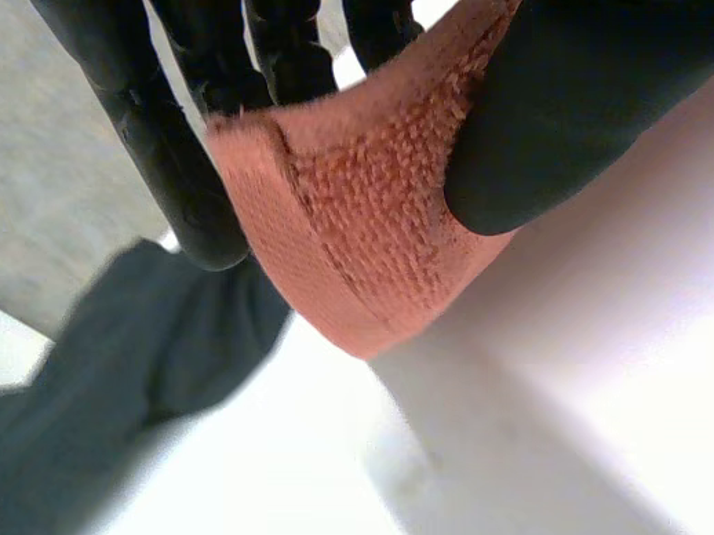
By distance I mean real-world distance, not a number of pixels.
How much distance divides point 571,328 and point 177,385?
0.26m

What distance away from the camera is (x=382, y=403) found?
328 mm

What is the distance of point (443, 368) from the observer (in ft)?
1.04

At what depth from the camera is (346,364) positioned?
35.8 cm

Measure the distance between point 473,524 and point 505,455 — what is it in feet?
0.12

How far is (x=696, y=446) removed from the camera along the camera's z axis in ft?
0.76

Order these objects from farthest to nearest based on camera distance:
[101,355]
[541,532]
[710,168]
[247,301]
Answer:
1. [247,301]
2. [101,355]
3. [710,168]
4. [541,532]

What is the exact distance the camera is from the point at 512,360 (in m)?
0.29

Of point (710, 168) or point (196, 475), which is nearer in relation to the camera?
point (710, 168)

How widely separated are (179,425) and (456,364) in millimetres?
218

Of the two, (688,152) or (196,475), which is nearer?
(688,152)

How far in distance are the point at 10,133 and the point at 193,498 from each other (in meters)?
0.50

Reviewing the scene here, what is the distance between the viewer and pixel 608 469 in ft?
0.80

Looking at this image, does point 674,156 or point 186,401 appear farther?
point 186,401

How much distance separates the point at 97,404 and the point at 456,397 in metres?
0.23

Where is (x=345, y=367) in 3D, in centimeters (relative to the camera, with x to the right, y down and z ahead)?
(-0.8, 6.6, 35.8)

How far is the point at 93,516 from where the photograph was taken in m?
0.39

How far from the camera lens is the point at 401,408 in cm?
31.8

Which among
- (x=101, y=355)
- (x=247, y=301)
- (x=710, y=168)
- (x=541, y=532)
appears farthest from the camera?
(x=247, y=301)

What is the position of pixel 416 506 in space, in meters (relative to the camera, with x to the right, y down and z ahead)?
(0.031, 0.124, 0.282)

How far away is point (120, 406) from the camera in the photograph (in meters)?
0.36

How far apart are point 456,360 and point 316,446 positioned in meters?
0.10

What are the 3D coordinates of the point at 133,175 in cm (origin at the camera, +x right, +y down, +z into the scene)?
(-29.1, -11.9, 69.7)
